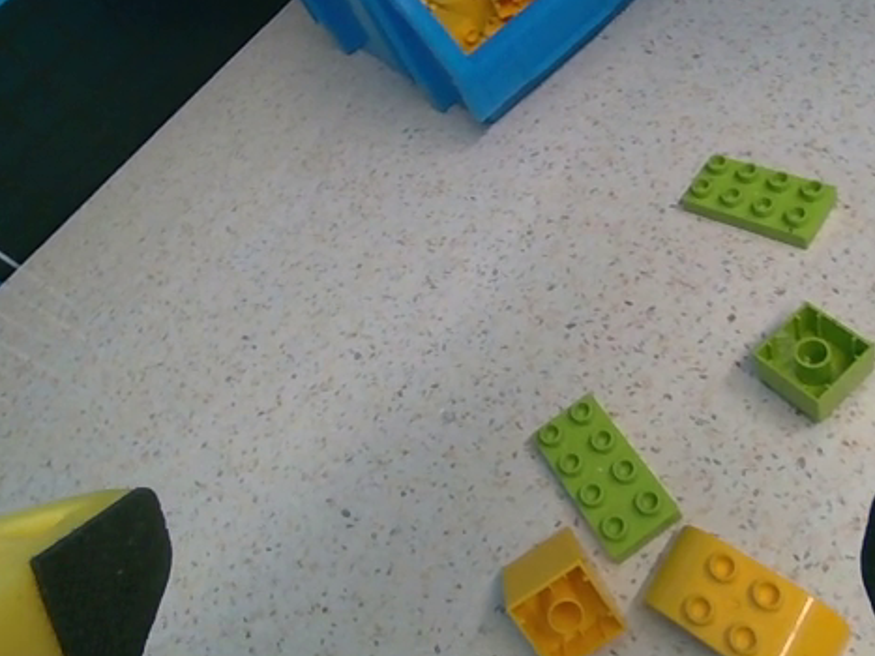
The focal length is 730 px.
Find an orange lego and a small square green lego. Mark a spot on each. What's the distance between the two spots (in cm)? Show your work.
Orange lego: pixel (752, 615), depth ≈ 23.6 cm
Small square green lego: pixel (814, 362), depth ≈ 28.5 cm
Offset across the image ≈ 8.6 cm
Depth offset = 28.5 - 23.6 = 4.9 cm
Distance = √(offset across the image² + depth offset²) = √(8.6² + 4.9²) = 9.9 cm
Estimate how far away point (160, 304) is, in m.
0.477
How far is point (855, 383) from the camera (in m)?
0.276
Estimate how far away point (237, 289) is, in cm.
45.7
